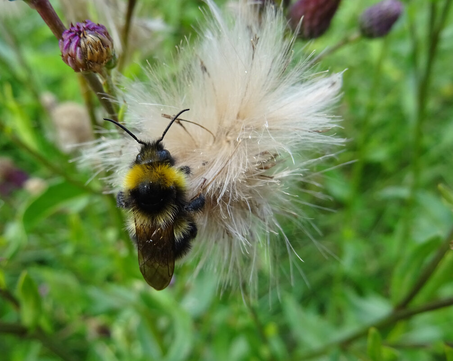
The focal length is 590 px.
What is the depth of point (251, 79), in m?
0.065
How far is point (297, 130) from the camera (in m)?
0.064
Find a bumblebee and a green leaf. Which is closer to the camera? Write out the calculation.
Bumblebee: at (159, 208), depth ≈ 6.3 cm
Green leaf: at (49, 203), depth ≈ 8.7 cm
Comparison: 6.3 < 8.7
Closer: bumblebee
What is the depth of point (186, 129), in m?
0.066
